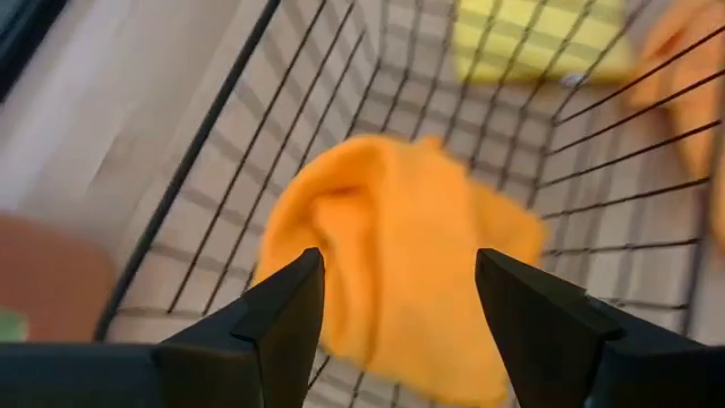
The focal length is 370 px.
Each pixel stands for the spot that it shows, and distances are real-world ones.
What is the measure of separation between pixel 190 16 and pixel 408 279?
0.320 m

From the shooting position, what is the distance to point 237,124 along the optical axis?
31.7cm

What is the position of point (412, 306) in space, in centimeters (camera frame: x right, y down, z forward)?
(2.8, 5.8, 21.6)

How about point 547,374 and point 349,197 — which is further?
point 349,197

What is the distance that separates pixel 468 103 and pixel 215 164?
218mm

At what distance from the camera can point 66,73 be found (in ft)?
1.103

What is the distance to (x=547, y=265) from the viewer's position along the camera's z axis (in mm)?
273

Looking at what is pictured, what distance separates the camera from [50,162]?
31.3 centimetres

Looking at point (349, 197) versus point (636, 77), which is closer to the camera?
point (349, 197)

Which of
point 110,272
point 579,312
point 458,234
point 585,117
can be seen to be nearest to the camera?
point 579,312

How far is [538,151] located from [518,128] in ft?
0.082

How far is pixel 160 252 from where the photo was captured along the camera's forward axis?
288 mm

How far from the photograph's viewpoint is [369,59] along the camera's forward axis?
327mm

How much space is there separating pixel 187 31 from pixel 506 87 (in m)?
0.296

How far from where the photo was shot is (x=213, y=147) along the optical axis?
31.0cm

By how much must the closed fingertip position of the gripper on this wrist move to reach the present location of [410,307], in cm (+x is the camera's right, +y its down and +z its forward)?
(1.7, 3.9, 10.7)

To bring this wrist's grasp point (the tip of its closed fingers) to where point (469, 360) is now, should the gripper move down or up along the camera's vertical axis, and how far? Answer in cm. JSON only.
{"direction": "down", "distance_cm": 7.3}

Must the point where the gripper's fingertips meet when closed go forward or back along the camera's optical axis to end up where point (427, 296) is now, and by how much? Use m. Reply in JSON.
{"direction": "forward", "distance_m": 0.107}

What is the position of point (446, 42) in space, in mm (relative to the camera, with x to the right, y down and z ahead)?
(74, -150, 330)

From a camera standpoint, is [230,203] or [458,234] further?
[230,203]

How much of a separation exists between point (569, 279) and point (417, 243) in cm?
13.6

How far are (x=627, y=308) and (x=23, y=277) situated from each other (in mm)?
378

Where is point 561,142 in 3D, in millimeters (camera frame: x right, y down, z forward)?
(160, -54, 298)

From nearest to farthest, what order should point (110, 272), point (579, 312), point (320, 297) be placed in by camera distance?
point (579, 312) < point (320, 297) < point (110, 272)

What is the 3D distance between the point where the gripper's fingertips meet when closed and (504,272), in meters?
0.032

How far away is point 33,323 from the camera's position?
0.654ft

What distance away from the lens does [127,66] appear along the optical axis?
0.334 m
